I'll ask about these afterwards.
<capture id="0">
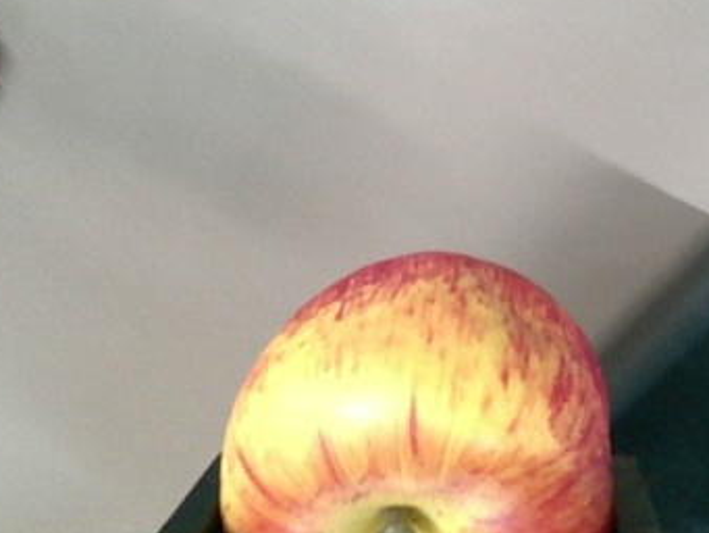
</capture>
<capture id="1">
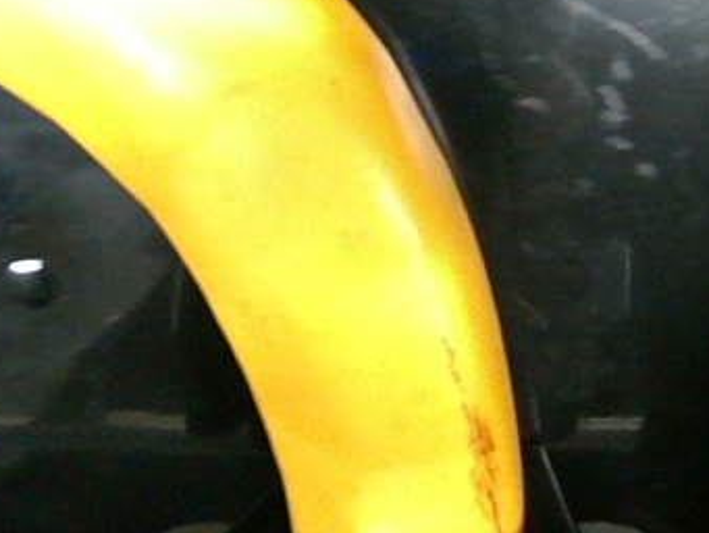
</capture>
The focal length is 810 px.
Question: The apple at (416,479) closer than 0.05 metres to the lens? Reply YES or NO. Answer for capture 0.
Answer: NO

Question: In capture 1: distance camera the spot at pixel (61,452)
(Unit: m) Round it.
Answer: 0.16 metres

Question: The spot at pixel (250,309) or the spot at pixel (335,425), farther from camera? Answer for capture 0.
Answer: The spot at pixel (250,309)

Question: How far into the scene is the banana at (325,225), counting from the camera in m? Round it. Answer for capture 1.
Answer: 0.10 metres

